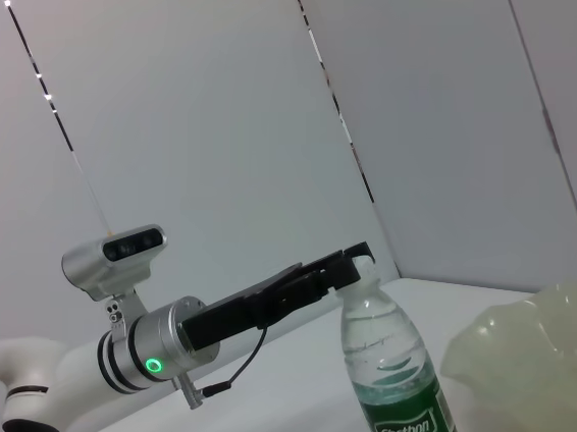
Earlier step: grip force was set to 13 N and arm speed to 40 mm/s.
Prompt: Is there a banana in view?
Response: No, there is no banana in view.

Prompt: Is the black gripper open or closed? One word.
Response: Closed

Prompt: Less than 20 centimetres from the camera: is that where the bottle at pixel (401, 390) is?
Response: no

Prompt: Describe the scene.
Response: A white and silver robot arm with a camera mounted on it reaches in from the left, its black gripper at the cap of a clear plastic bottle with a green label. A pale, translucent greenish object sits at the right edge. Behind them are plain pale grey panels with dark seams.

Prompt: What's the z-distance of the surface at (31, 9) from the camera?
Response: 84.3 centimetres

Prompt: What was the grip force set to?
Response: The grip force was set to 13 N.

